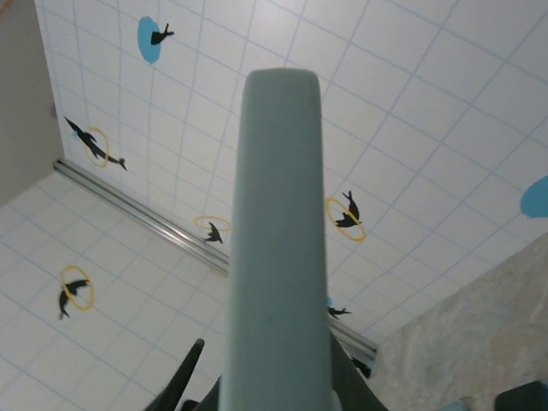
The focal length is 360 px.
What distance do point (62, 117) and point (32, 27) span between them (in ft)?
3.213

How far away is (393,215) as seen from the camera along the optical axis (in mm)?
610

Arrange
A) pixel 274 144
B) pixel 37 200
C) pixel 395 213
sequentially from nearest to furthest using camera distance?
pixel 274 144 < pixel 395 213 < pixel 37 200

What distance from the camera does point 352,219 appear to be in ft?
2.156

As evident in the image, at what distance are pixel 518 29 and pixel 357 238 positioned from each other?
0.408 metres

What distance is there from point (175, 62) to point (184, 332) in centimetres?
56.3

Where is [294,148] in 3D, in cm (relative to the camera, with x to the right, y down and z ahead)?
(0.4, -1.1, 6.7)

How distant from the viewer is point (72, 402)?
667 mm

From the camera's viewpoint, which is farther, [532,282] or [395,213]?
[395,213]

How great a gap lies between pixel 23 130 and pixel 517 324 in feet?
6.945

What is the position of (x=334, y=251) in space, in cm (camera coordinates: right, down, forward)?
(12.4, 9.6, 73.5)

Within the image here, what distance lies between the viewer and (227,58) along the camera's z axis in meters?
0.563

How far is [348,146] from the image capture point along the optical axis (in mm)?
565

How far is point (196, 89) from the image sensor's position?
0.629 m

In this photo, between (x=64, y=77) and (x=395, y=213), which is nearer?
(x=395, y=213)

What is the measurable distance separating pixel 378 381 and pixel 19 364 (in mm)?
708

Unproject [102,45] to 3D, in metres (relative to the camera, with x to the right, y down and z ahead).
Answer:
(-0.315, -0.295, 0.659)

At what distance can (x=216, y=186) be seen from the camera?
2.512ft

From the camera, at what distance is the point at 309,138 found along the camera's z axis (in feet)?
0.223

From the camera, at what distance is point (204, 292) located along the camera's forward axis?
2.857 ft

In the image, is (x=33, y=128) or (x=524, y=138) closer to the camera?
(x=524, y=138)

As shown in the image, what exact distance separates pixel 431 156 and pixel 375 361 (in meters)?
0.518

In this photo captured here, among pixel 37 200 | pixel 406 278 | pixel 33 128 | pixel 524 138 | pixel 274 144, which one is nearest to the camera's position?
pixel 274 144
